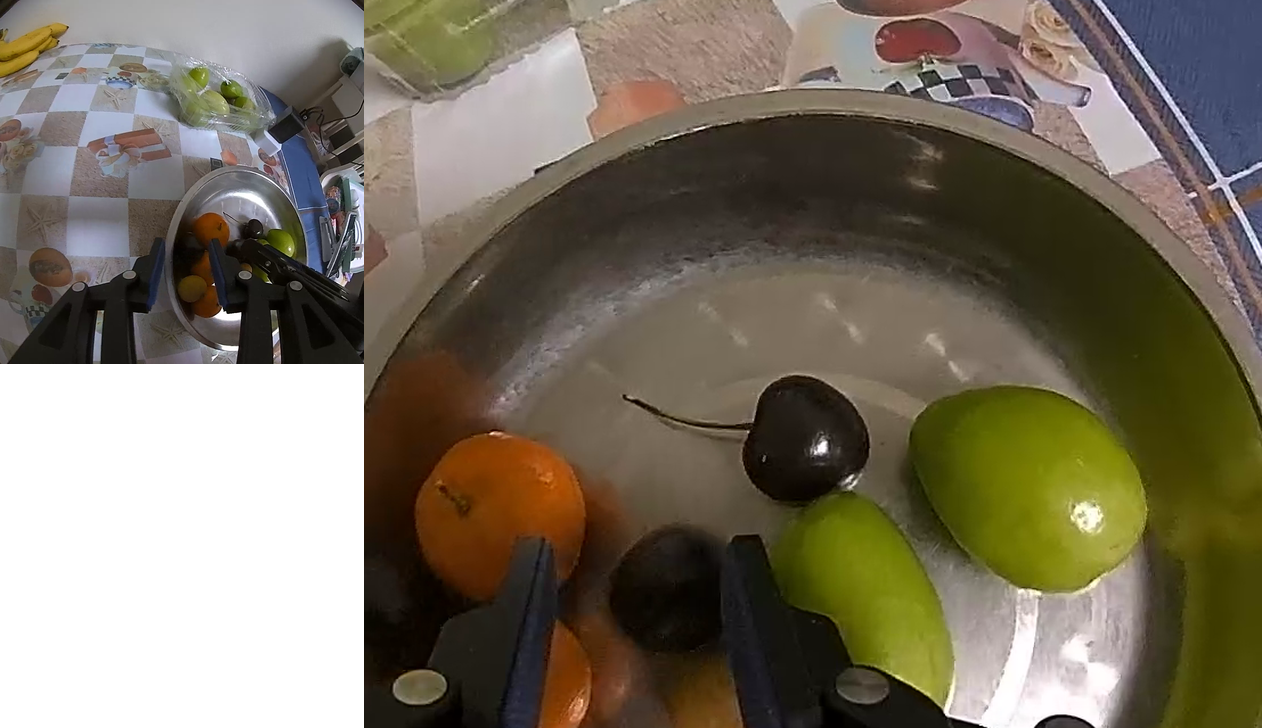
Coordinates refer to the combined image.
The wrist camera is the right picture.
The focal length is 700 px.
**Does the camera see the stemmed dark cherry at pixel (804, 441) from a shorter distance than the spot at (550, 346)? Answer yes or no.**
Yes

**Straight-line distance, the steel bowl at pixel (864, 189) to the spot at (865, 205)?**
Roughly 0.4 centimetres

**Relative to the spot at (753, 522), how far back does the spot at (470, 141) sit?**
Roughly 3.9 centimetres

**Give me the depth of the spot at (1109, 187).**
Roughly 15.0 centimetres

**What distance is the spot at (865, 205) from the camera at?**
Roughly 17.3 centimetres

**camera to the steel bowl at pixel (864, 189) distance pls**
Roughly 17.1 centimetres

